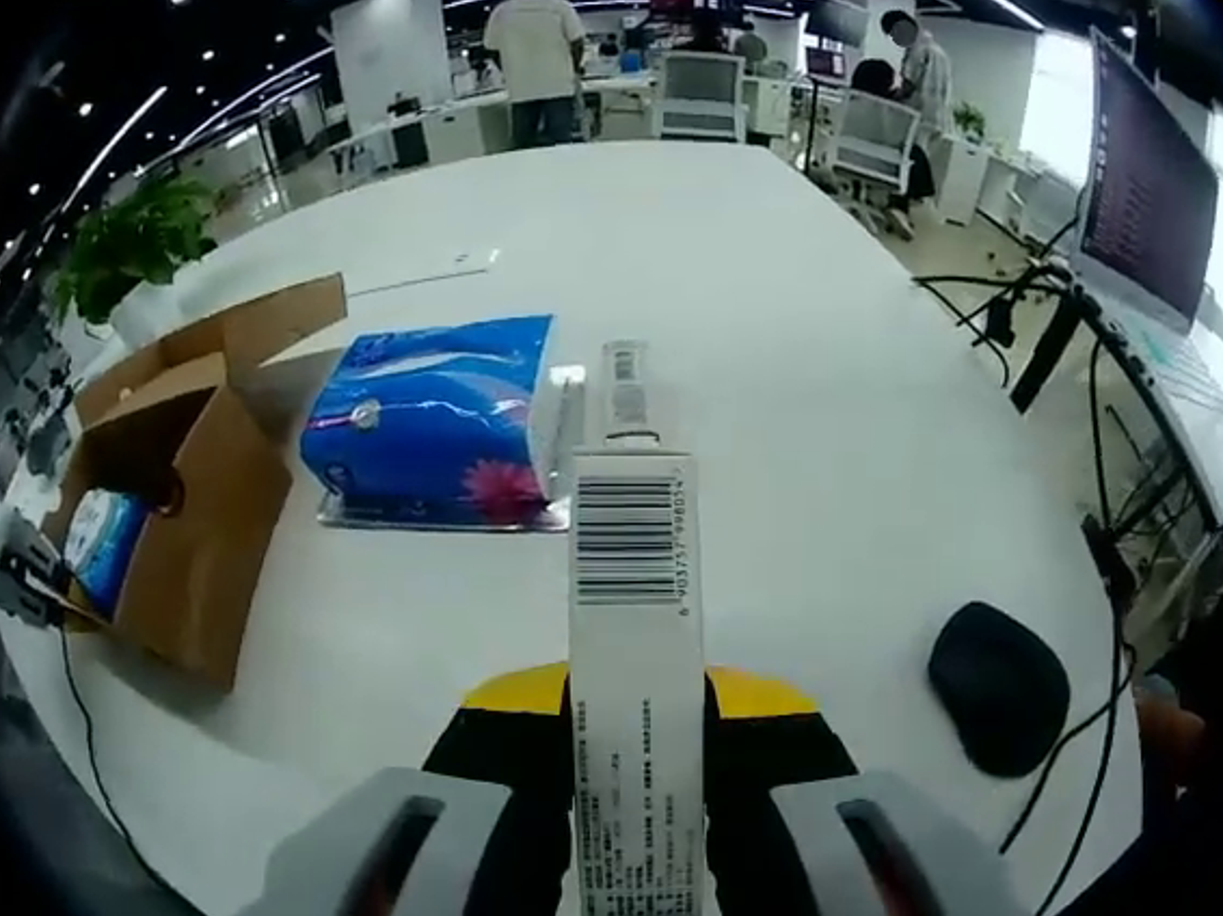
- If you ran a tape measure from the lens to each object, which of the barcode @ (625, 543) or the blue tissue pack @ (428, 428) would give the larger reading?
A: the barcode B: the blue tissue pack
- B
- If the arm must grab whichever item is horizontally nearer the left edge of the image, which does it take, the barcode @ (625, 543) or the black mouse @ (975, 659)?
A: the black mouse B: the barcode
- B
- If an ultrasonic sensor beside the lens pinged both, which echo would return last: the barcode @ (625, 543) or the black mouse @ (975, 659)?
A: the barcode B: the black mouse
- B
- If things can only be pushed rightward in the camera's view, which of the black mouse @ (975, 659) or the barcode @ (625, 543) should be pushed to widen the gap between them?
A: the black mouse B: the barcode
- A
